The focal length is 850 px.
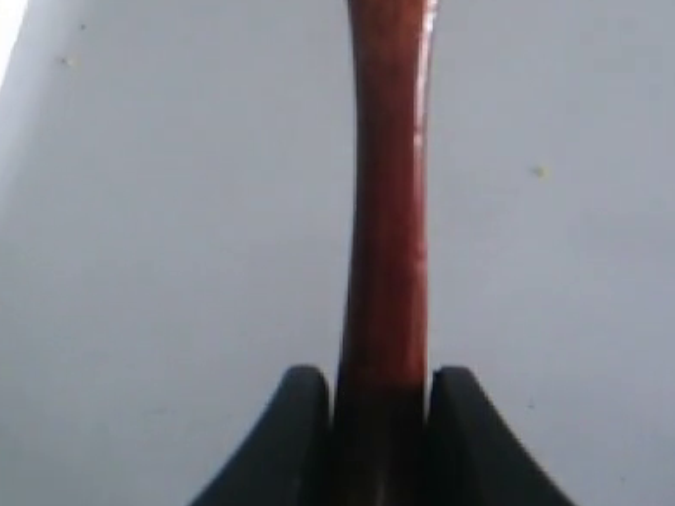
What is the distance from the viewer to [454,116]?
0.561 feet

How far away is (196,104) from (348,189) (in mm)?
35

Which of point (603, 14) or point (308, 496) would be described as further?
point (603, 14)

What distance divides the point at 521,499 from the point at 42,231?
0.389 feet

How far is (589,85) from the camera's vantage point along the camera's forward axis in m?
0.171

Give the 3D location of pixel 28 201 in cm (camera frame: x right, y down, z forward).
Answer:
(-6.0, -1.0, 17.1)

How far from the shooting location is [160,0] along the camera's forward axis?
173 mm

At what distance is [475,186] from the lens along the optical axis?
0.170m

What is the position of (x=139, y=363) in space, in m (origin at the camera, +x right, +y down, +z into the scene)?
(-0.038, 0.021, 0.170)

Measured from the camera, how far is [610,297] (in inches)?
6.66

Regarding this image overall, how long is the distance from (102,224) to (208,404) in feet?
0.134

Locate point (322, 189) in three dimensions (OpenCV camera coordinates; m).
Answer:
(-0.003, -0.013, 0.171)

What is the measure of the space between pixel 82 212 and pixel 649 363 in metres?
0.116

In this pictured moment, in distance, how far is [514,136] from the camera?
171 mm

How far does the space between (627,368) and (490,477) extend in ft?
0.299

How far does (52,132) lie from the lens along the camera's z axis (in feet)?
0.564

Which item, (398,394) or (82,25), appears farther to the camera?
(82,25)

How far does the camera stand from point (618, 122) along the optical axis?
17.1cm

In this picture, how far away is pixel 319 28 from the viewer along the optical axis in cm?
17.2

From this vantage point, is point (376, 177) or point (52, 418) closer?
point (376, 177)

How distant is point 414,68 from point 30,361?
10.9cm
